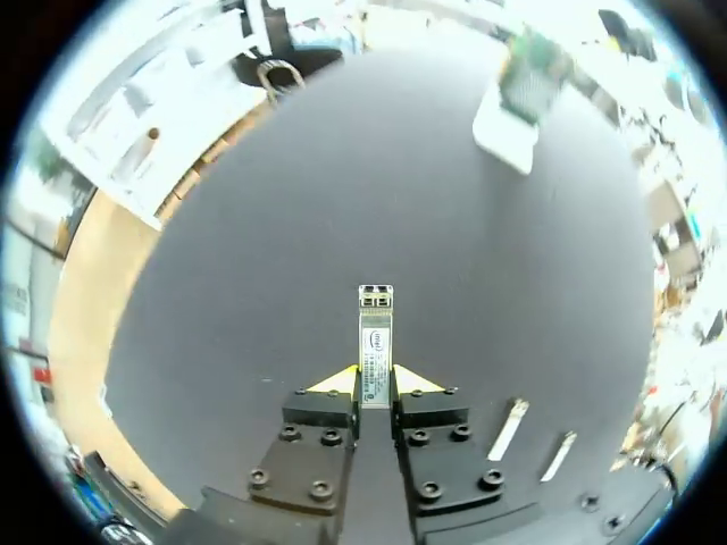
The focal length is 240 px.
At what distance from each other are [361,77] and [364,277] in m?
0.287

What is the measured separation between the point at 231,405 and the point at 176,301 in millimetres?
102

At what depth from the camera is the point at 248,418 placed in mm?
139

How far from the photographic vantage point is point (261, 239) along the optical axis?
17.7cm

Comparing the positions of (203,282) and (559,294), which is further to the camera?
(559,294)

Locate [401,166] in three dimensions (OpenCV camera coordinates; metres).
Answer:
(0.025, -0.104, 0.205)

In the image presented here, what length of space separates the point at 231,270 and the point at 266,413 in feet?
0.378

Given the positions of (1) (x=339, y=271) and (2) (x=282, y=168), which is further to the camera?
(2) (x=282, y=168)

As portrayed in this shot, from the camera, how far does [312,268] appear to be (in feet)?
0.574

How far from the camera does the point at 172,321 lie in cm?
15.1

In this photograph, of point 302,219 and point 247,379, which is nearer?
point 247,379

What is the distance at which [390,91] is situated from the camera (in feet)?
0.784

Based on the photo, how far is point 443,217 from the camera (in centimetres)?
19.4

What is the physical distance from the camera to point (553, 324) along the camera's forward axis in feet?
0.581

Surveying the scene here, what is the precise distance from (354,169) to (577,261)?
25.9 cm

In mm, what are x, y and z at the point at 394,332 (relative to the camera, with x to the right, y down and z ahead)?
(14, 39, 167)

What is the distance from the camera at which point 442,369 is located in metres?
0.162

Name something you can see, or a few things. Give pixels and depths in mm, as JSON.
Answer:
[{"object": "silver optical module", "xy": [374, 334], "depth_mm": 102}]
